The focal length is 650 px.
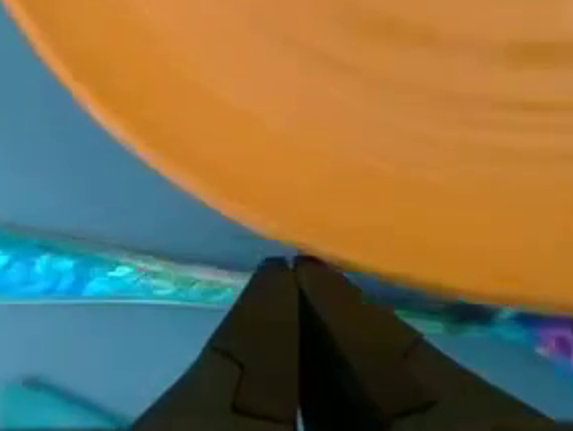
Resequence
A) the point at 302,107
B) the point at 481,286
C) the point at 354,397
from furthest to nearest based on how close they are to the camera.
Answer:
the point at 302,107 → the point at 481,286 → the point at 354,397

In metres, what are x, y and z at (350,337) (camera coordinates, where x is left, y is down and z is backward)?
(-0.007, 0.014, -0.077)

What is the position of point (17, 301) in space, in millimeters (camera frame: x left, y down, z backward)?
(73, 23, -171)

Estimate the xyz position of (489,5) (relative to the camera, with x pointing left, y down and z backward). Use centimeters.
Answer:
(-3.4, -3.6, -11.2)

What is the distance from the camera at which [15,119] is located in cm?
16.6

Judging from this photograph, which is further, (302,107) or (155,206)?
(155,206)

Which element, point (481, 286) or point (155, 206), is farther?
point (155, 206)

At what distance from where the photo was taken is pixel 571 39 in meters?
0.11

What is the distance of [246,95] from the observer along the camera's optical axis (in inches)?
4.89

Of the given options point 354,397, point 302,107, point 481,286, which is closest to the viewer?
point 354,397

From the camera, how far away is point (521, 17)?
11.1 cm

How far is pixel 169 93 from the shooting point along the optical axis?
12.4 centimetres

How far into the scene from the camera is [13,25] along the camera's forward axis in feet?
0.54

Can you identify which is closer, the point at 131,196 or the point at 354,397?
the point at 354,397

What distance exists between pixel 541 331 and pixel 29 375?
12.8 cm

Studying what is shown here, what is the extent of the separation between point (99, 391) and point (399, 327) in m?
0.11

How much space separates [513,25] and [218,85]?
2.12 inches

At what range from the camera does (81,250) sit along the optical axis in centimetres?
15.9

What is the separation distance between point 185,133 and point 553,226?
0.06m

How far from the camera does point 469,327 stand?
121 millimetres

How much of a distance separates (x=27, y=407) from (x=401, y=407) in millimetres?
141

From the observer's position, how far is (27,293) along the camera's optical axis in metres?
0.17

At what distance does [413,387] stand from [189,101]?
0.08 m
